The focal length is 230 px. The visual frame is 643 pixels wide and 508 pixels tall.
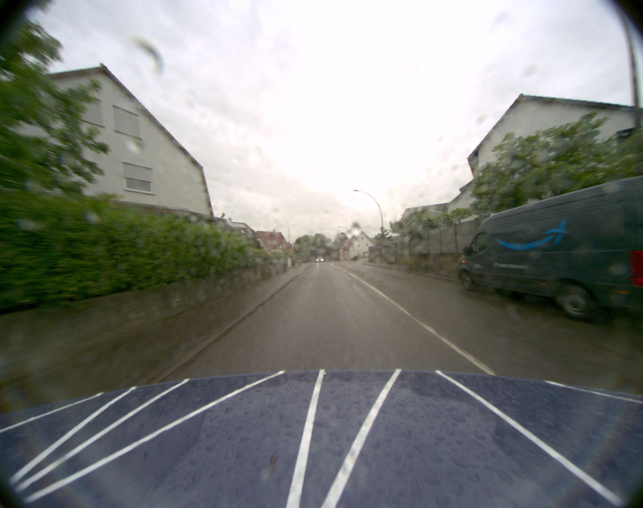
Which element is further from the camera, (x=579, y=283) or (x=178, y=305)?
(x=178, y=305)

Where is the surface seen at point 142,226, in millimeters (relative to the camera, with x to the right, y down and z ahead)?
(-3929, -645, 4909)

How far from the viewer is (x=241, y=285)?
34.0 feet

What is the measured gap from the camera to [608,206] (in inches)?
156

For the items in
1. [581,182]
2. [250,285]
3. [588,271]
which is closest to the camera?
[588,271]

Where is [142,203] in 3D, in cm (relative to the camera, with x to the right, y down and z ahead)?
(-921, -274, 1154)

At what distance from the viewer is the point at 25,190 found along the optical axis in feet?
10.2

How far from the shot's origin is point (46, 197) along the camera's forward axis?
3586 mm

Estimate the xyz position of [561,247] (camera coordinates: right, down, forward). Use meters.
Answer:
(4.92, -0.19, 4.66)

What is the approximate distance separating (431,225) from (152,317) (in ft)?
61.6

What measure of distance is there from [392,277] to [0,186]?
15231mm

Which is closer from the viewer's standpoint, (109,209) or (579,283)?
(579,283)

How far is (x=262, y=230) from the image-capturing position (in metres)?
62.3

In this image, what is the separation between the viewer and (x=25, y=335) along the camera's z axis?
115 inches

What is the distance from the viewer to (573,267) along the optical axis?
452 cm

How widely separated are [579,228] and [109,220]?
873cm

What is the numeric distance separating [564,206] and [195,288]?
9.36 meters

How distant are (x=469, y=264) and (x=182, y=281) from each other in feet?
30.1

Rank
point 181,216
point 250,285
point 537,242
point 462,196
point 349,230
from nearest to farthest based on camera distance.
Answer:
point 537,242, point 181,216, point 250,285, point 462,196, point 349,230

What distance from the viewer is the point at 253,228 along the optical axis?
2300 inches

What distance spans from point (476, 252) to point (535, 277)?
7.71 ft

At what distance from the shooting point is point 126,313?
4400 millimetres

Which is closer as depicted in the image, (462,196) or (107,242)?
(107,242)
